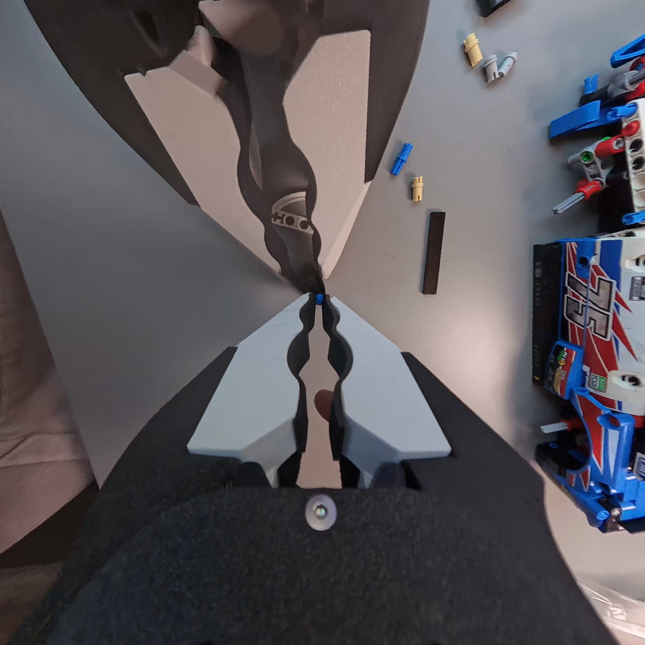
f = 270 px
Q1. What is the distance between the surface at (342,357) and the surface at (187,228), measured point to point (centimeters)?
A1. 11.7 centimeters

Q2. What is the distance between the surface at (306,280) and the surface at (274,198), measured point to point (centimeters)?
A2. 4.8 centimeters

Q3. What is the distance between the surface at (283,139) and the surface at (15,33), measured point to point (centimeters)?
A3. 12.6 centimeters

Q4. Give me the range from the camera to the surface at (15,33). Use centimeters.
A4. 12.3 centimeters

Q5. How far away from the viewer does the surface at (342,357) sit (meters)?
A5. 0.102 meters

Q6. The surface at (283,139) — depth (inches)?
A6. 5.6 inches

